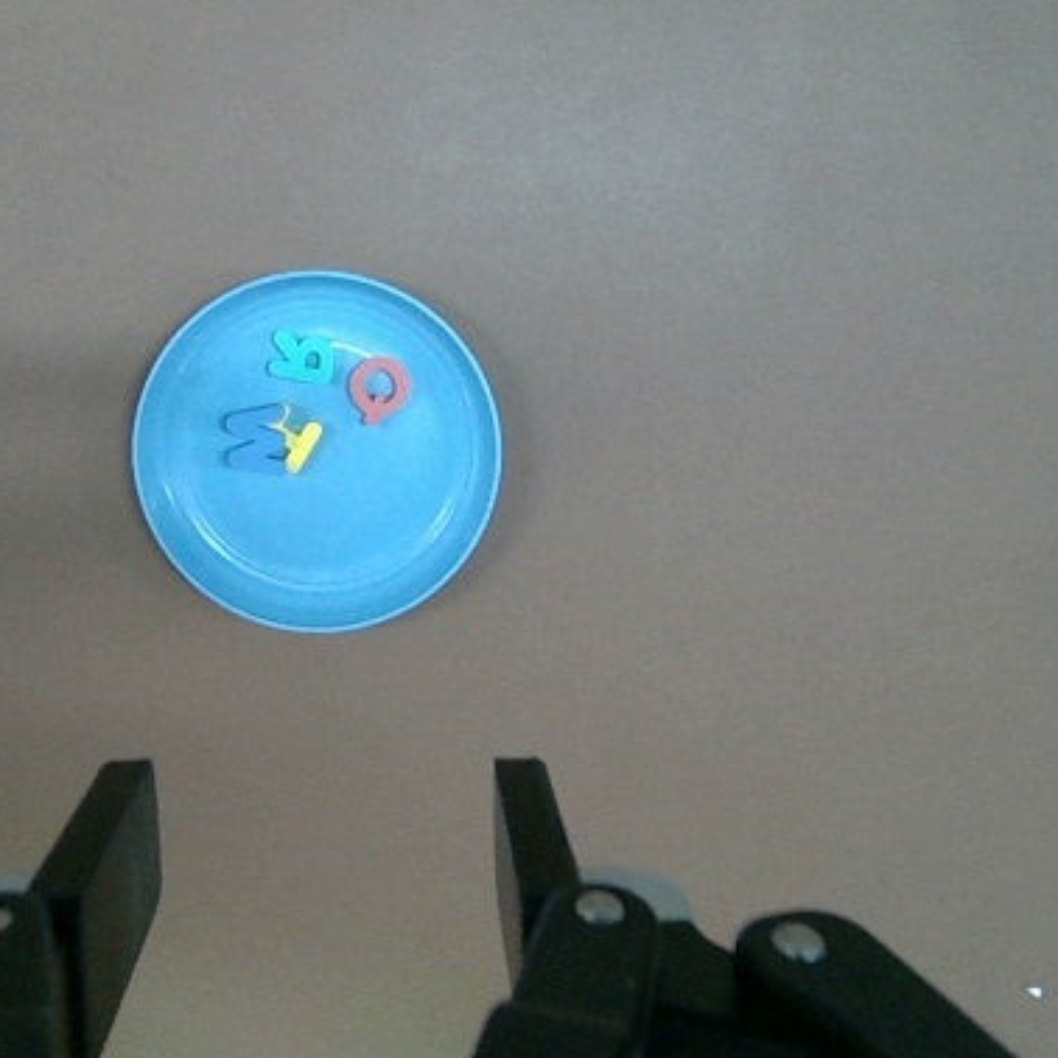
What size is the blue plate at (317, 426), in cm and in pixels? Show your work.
Real size ≈ 19.7 cm
Edges: (132, 452), (499, 452)
Size in the image = 499 − 132 = 367 px
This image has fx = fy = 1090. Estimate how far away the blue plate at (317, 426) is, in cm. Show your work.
Depth = focal length × real size ÷ size in the image = 1090 × 19.7 ÷ 367 = 58.5 cm
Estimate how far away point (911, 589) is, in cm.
62.0
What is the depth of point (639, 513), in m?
0.612
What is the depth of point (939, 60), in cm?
57.4
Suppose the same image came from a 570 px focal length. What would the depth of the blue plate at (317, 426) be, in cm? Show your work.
Depth = focal length × real size ÷ size in the image = 570 × 19.7 ÷ 367 = 30.6 cm
